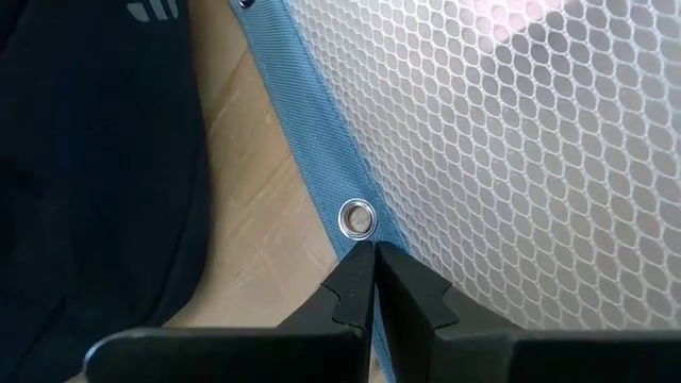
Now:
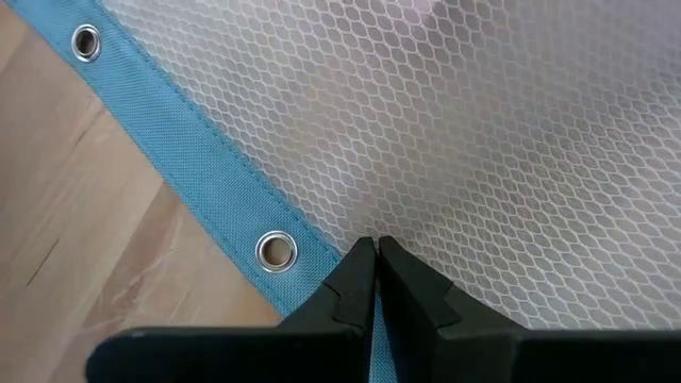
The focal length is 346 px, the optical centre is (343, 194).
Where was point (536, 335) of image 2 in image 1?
on the gripper
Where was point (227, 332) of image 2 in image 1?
on the gripper
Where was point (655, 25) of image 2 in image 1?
out of view
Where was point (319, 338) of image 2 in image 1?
on the gripper
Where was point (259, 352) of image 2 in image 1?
on the gripper
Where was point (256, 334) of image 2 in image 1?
on the gripper
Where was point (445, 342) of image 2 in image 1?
on the gripper
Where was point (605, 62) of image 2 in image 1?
out of view
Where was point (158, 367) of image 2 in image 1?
on the gripper
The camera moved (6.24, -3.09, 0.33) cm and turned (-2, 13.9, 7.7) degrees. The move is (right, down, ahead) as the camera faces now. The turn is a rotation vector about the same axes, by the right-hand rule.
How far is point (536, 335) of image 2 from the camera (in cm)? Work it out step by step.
Match in image 1: it moves with the camera, so can't triangulate
Depth by eye ~ 3.4 cm
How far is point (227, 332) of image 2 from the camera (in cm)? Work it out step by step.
Match in image 1: it moves with the camera, so can't triangulate
Depth by eye ~ 3.4 cm
